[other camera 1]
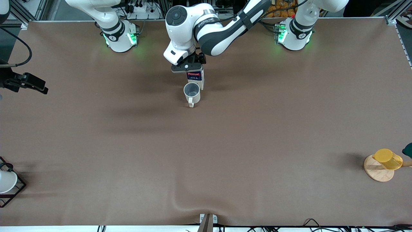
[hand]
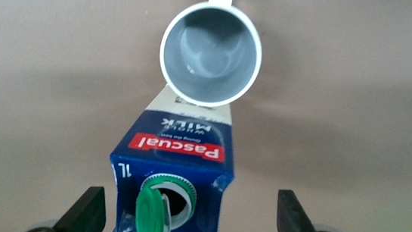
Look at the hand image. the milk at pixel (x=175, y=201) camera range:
15.4 cm.
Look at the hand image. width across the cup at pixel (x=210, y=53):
7.8 cm.
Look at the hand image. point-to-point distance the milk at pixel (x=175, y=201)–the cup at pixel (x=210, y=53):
20.2 cm.
